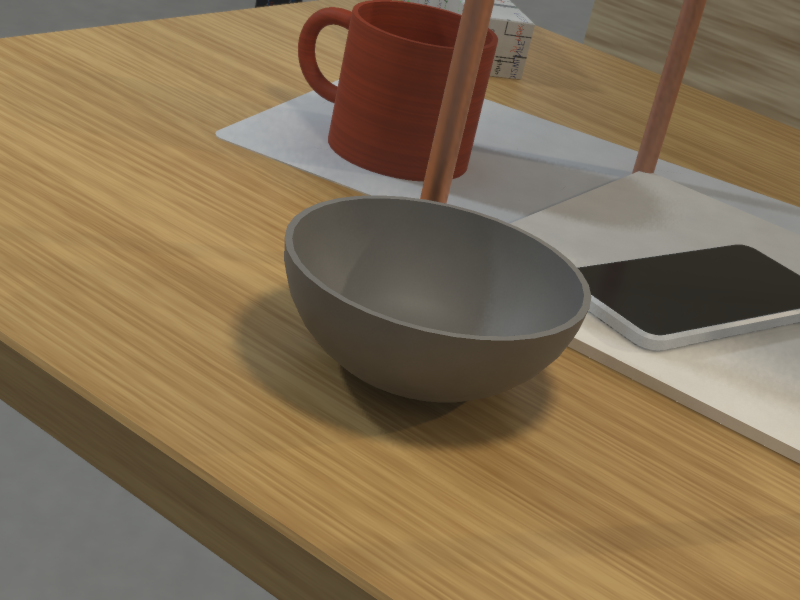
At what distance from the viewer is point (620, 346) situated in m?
0.615

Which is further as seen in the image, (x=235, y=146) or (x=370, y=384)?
(x=235, y=146)

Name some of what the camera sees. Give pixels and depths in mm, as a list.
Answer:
- bowl (431,289): 609 mm
- mug (392,84): 733 mm

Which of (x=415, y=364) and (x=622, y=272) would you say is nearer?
(x=415, y=364)

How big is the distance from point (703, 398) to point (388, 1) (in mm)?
318

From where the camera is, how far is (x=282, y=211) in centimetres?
68.7

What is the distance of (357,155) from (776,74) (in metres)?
0.692

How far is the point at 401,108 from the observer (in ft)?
2.420

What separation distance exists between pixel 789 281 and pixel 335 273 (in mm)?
250

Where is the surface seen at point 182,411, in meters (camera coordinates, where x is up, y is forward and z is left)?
(-0.041, 0.509, 0.080)

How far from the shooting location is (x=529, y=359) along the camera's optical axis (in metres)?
0.518

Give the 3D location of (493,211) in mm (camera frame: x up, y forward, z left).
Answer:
(47, 741, -50)

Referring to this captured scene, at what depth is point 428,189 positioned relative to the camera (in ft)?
2.074

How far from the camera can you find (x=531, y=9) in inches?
194.24

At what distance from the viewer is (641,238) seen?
0.735 meters

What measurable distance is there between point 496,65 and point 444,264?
381 mm

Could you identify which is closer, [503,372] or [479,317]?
[503,372]

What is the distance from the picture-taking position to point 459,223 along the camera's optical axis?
1.996ft
